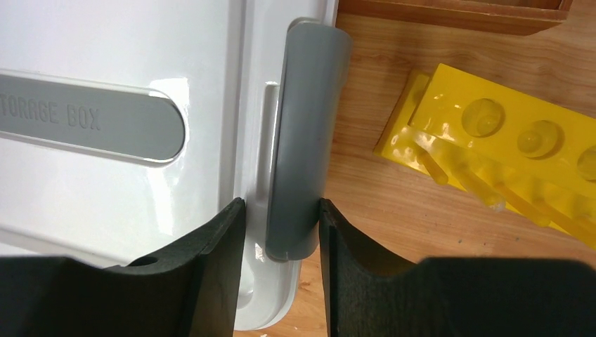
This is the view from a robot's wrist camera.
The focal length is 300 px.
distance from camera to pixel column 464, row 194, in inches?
~10.4 inches
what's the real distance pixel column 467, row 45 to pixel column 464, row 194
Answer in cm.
~12.5 centimeters
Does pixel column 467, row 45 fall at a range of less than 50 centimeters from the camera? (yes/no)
Yes
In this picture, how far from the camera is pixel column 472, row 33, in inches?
~9.3 inches
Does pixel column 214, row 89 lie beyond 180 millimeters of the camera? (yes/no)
No
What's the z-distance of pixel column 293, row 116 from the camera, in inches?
~4.9 inches
